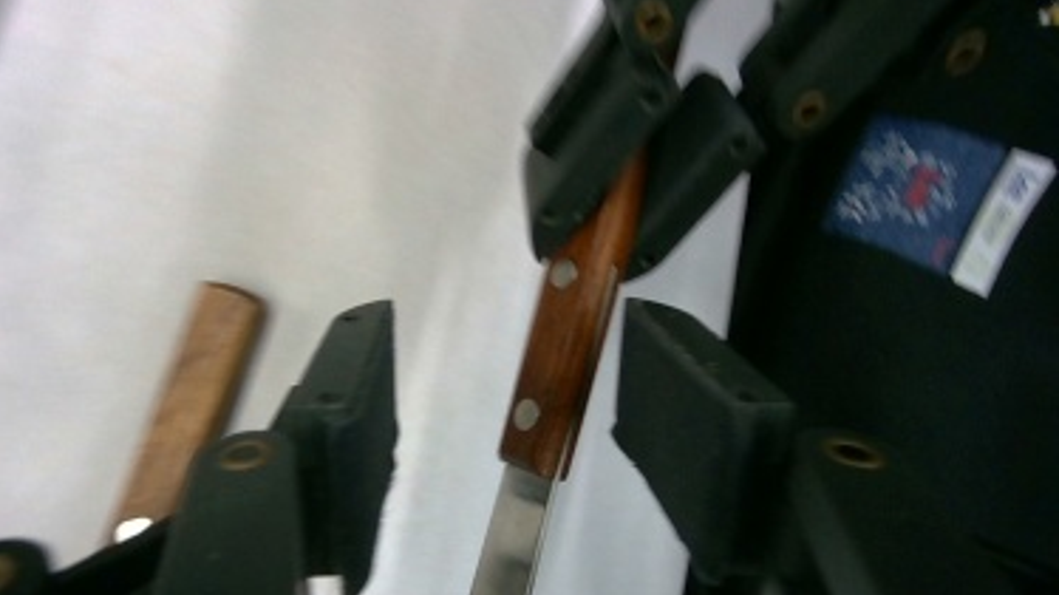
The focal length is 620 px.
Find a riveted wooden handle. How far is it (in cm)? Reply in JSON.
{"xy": [567, 341], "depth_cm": 11.4}
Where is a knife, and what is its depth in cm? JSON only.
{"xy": [193, 392], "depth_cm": 14.9}
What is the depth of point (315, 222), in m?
0.169
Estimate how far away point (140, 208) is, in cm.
16.3
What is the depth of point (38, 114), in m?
0.163
